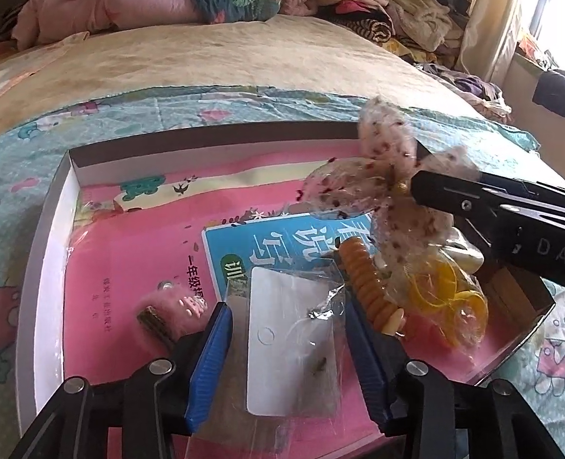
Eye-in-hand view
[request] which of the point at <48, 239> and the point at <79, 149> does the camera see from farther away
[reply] The point at <79, 149>.
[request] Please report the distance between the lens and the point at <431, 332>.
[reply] Roughly 6.2 in.
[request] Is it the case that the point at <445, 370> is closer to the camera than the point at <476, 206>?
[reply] Nope.
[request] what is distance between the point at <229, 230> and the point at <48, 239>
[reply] Roughly 4.6 in.
